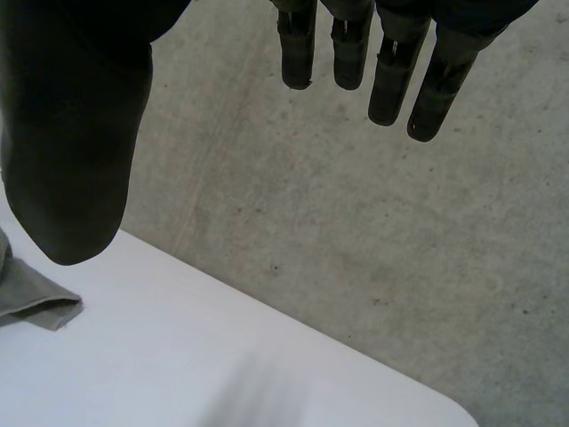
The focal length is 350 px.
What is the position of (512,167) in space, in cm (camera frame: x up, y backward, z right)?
(7.2, -58.7, 39.0)

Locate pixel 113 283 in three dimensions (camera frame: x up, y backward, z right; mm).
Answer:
(-119, -572, -276)

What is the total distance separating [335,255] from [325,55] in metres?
0.37

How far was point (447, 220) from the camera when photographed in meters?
0.62

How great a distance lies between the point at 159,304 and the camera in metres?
0.57

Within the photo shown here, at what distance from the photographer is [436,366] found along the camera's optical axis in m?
0.66

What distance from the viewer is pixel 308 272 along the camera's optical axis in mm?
684

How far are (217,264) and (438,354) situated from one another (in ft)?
1.51

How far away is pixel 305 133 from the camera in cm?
65.0

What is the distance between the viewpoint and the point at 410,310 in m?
0.65

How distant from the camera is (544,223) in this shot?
1.926 ft

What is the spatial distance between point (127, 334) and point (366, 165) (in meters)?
0.47

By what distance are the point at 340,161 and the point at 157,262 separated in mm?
404

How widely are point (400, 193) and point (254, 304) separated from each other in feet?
1.14

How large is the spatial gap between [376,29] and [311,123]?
0.19 m

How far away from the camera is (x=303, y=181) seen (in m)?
0.66

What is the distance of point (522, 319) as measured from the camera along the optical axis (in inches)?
24.16

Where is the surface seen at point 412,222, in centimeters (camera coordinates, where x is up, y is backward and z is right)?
(-2.2, -63.1, 23.7)
